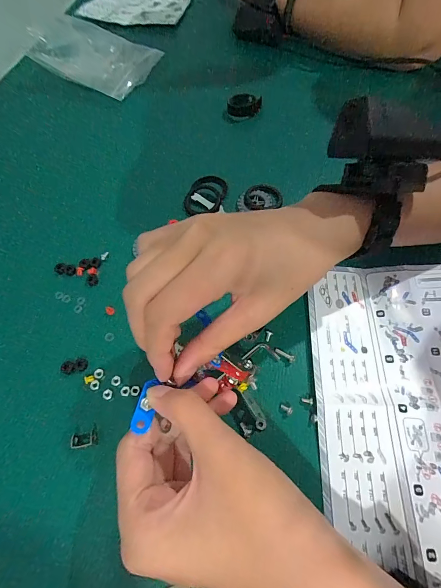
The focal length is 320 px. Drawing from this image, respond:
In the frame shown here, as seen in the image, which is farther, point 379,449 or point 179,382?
point 379,449

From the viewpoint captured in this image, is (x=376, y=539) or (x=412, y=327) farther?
(x=412, y=327)

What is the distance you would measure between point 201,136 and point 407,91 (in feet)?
0.98

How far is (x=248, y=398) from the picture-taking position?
22.9 cm

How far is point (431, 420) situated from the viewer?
0.21 meters

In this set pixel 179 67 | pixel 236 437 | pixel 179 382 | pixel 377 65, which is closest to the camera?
pixel 236 437

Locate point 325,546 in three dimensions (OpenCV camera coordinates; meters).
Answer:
(0.041, 0.100, 0.125)

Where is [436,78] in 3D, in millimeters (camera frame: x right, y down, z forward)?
(283, -282, 419)

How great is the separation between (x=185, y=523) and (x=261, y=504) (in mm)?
33

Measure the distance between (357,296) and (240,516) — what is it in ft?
0.63

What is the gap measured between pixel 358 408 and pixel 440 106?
1.562ft

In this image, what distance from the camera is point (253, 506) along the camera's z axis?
128 mm

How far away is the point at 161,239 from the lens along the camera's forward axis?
0.563ft

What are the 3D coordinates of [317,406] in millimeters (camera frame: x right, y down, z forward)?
(68, 78, 221)

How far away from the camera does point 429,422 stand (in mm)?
214

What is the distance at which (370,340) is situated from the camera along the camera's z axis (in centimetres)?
24.3

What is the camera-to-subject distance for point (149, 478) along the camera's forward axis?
149 mm

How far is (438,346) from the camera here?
0.785 feet

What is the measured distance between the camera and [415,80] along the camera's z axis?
0.42 meters

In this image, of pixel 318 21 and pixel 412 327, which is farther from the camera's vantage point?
pixel 318 21

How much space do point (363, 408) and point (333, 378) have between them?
27 mm

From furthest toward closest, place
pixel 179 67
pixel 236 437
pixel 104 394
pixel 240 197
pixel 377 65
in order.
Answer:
pixel 179 67 → pixel 377 65 → pixel 240 197 → pixel 104 394 → pixel 236 437

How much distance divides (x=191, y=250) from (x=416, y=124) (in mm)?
519
